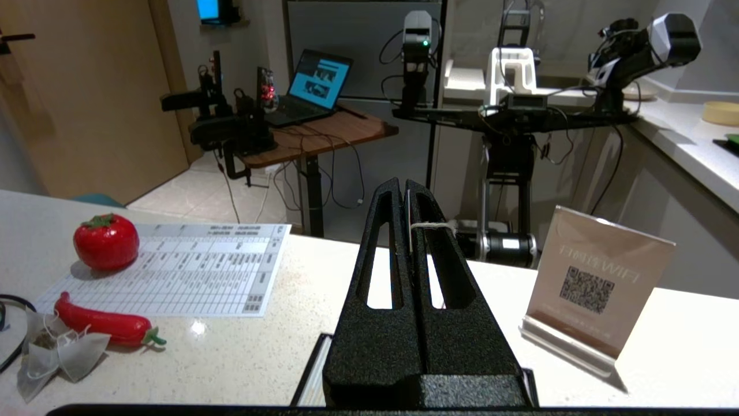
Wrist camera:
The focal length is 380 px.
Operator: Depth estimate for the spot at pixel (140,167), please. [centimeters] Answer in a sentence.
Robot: The spot at pixel (140,167) appears at a camera distance of 229.0 centimeters.
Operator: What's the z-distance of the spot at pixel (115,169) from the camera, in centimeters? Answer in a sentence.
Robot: The range from the camera to the spot at pixel (115,169) is 212.8 centimeters.
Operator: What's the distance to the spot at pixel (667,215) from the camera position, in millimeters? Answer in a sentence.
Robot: Seen from the camera, the spot at pixel (667,215) lies at a depth of 1030 millimeters.
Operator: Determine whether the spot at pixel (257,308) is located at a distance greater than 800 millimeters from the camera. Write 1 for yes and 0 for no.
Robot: 0
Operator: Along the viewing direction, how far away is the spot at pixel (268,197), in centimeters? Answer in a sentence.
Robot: The z-distance from the camera to the spot at pixel (268,197) is 236.8 centimeters.
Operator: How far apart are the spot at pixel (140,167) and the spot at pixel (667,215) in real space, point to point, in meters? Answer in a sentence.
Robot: The segment joining the spot at pixel (140,167) and the spot at pixel (667,215) has a length of 2.571 meters.
